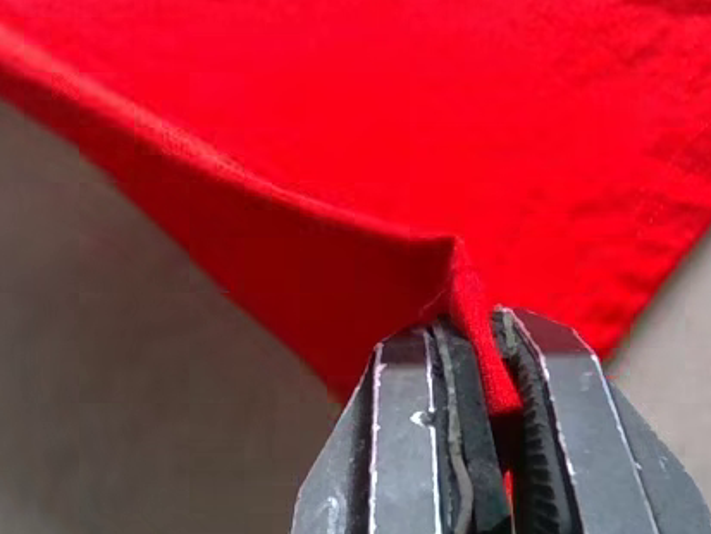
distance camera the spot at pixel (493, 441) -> 2.9 in
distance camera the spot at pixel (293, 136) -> 6.7 in
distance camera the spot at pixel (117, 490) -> 5.6 in
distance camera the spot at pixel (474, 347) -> 3.1 in
